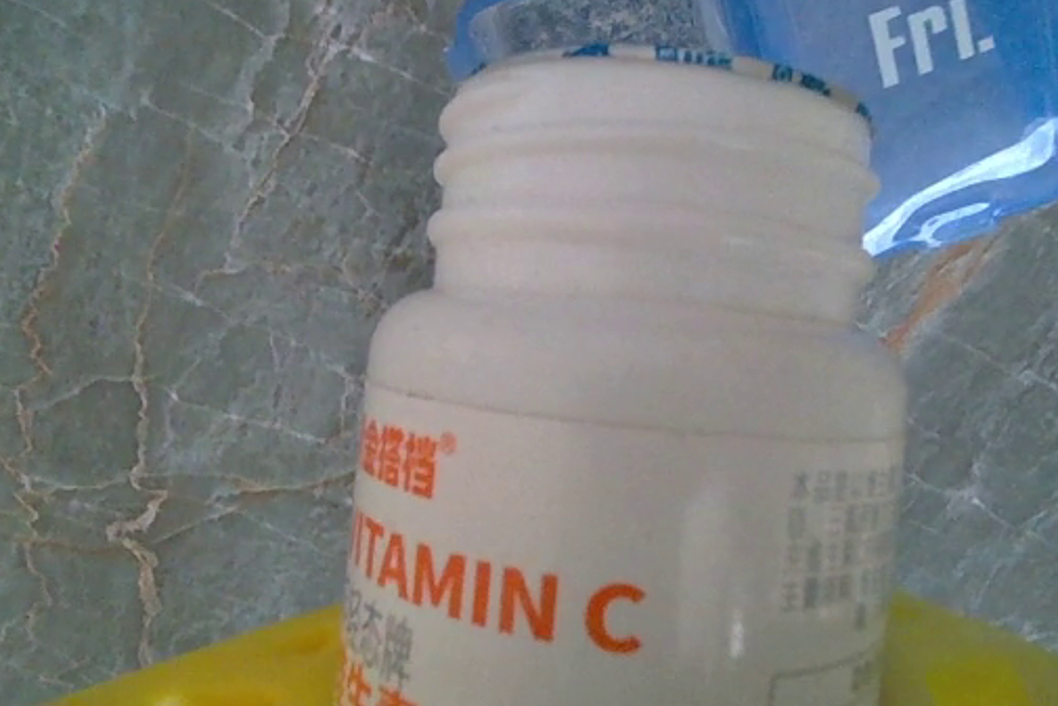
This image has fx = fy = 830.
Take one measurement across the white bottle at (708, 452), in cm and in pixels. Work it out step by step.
True size ≈ 4.3 cm
Edges: (364, 420), (898, 471)
Size in the image = √((898 − 364)² + (471 − 420)²) = 536 px
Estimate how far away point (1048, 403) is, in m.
0.119
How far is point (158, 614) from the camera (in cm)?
13.8
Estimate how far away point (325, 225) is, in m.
0.109
